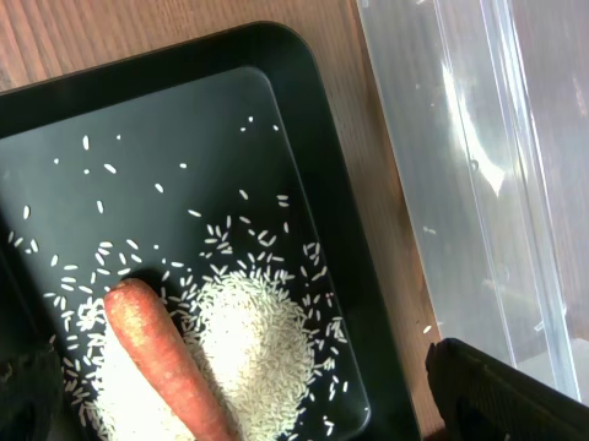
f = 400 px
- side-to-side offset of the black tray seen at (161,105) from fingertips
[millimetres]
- left: 43 millimetres
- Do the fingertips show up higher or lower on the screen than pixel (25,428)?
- higher
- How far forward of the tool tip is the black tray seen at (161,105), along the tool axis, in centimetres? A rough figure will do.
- 15 centimetres
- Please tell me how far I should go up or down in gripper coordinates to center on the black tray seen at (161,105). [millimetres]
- up: 33 millimetres
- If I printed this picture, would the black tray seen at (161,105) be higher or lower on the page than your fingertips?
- higher
